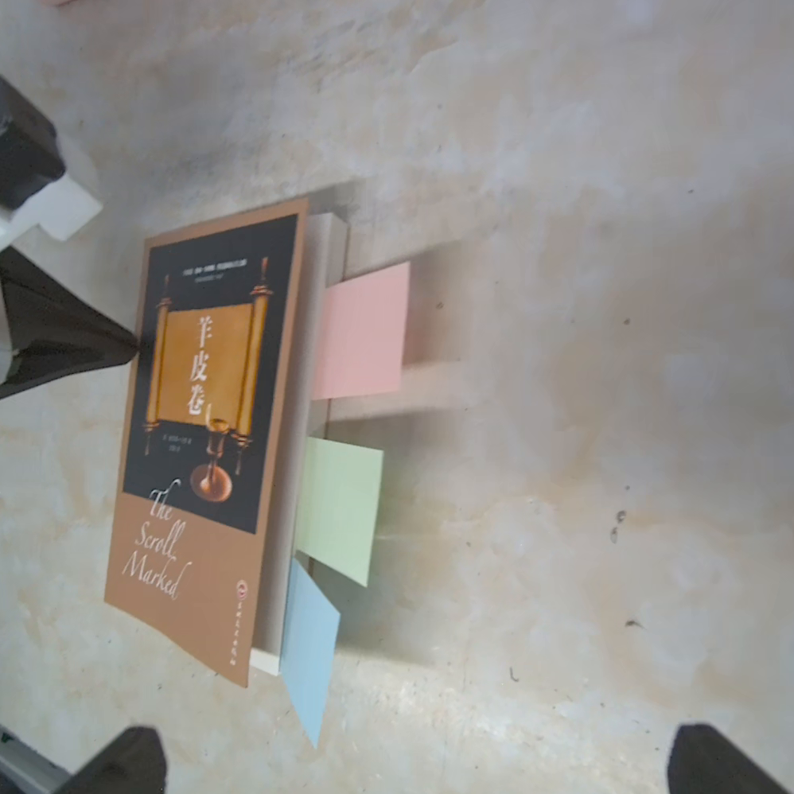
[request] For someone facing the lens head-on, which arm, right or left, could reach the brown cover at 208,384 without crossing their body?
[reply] right
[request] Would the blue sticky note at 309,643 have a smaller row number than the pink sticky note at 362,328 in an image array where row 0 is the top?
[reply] no
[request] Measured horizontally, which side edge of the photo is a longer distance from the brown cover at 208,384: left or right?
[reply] right
